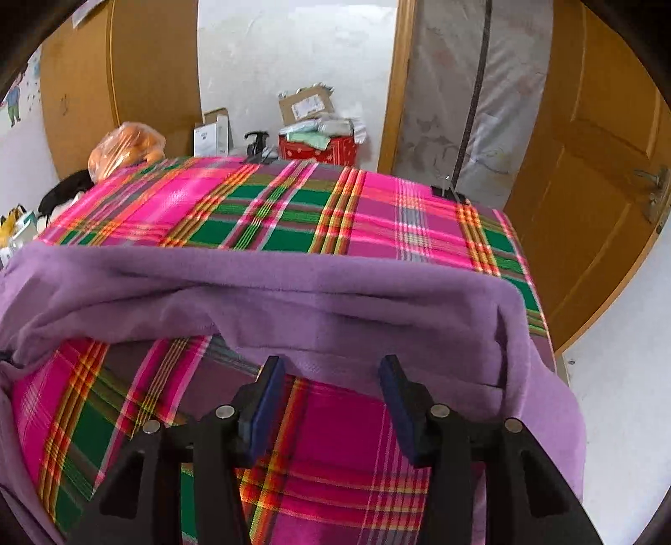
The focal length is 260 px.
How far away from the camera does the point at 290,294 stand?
145mm

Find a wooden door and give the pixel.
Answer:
(587,189)

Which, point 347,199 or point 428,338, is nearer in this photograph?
point 428,338

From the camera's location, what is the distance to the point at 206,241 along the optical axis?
0.659 feet

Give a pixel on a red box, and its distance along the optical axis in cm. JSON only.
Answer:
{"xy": [318, 155], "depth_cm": 84.9}

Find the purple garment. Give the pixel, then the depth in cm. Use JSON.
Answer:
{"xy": [336, 294], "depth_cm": 14.2}

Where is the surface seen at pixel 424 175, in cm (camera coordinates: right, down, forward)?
(52.6, -68.4, 130.4)

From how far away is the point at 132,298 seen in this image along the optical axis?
14.2cm

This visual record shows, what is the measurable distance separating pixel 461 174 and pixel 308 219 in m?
1.424

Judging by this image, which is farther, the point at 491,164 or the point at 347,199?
the point at 491,164

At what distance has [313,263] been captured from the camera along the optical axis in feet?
0.449

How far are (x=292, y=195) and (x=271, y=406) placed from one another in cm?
22.1

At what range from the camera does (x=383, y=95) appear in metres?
0.834

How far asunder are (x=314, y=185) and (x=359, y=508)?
29.0 cm

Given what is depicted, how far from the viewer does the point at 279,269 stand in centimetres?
13.7

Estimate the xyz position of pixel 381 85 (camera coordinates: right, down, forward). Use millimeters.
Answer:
(202, -875, 799)

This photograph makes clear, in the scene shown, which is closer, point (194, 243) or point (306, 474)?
point (306, 474)

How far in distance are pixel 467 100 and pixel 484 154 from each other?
1.108ft

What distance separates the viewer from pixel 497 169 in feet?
3.778

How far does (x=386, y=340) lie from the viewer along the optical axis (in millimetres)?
138
